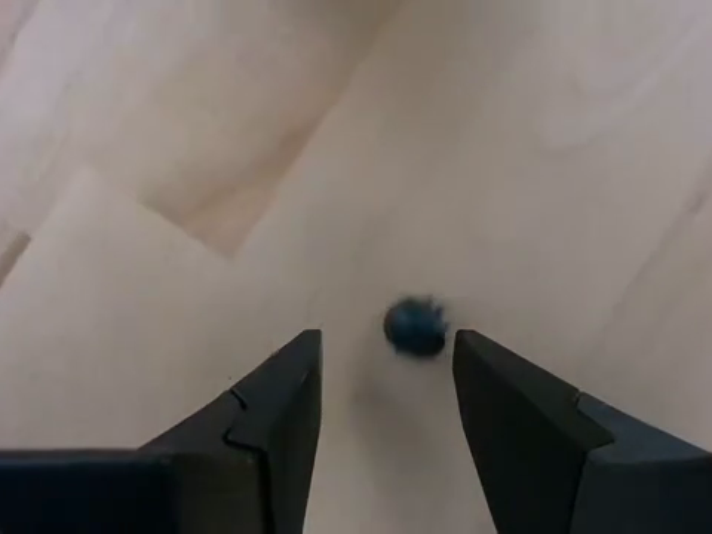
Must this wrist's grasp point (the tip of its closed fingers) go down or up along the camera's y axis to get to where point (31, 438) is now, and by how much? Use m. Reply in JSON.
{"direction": "down", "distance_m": 0.023}

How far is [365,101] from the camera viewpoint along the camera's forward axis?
0.121 meters

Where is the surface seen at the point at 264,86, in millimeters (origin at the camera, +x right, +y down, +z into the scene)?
(-23, -45, 120)

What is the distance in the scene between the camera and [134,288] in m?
0.120

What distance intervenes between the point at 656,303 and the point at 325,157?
0.094 metres

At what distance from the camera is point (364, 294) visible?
12.1 centimetres

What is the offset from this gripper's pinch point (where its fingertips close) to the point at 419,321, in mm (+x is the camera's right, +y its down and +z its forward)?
(6, -7, 9)

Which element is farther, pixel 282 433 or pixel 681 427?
pixel 681 427

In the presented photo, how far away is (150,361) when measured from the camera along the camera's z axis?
120 mm

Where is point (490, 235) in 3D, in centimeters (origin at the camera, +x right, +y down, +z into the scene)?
(3.4, -0.8, 12.2)

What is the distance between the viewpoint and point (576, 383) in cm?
12.4

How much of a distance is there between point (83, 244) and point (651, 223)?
5.71 inches

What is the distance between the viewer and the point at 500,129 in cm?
12.2

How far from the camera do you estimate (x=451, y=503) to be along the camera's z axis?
12.3cm

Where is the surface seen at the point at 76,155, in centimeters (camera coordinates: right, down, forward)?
(-6.9, -2.8, 11.8)

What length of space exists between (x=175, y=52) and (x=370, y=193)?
5.9cm

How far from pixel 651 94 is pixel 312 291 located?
0.101 m

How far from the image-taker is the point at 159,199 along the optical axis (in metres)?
0.119

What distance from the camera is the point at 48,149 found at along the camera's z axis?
11.8cm

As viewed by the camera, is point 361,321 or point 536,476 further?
point 361,321

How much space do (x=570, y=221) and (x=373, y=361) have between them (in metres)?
0.062

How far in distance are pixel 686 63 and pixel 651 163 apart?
0.091 ft

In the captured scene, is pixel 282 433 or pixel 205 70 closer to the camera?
pixel 282 433

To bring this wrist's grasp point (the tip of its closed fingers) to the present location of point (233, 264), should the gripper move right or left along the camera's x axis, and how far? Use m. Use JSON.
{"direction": "left", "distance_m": 0.040}

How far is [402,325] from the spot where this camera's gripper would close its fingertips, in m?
0.010
